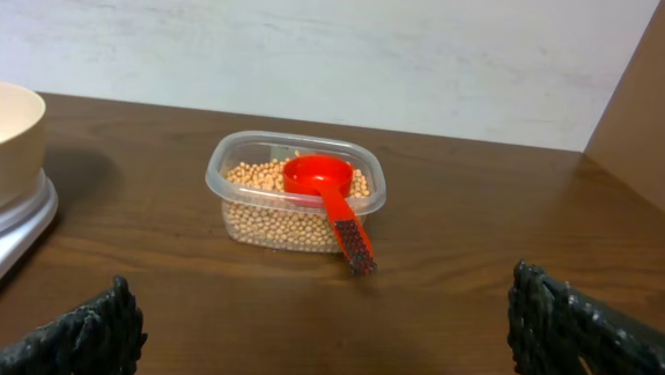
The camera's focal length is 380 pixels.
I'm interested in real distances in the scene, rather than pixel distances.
The segment joining the spot at (x=246, y=122) and the spot at (x=309, y=248) has a length of 29.6 cm.
The estimated depth of the spot at (x=178, y=311) from the camera is 27.6 cm.
Seen from the camera, the spot at (x=246, y=122) lies at a depth of 57.1 cm.
From where the picture was taken, the spot at (x=327, y=72) is about 56.5 cm away.
The distance between the lens and the spot at (x=553, y=241) is 43.5 cm.
The distance separating the spot at (x=178, y=311) and the spot at (x=327, y=72) is roughly 40.8 cm.
The estimated depth of the spot at (x=533, y=64) from the camera is 58.7 cm.
